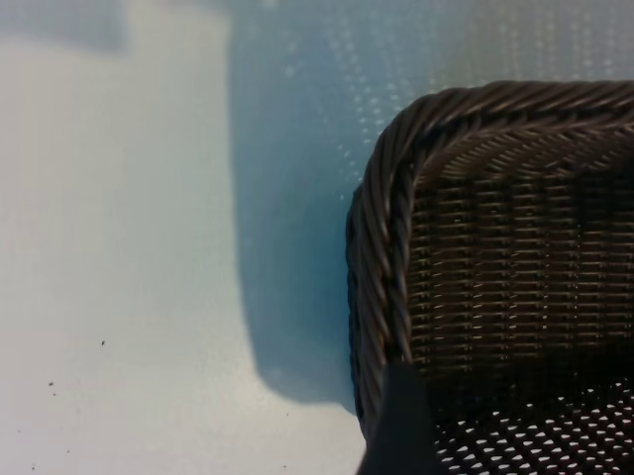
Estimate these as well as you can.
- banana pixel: Not visible
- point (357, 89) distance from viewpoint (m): 0.230
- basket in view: Yes
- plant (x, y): Not found
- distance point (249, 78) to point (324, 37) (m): 0.038
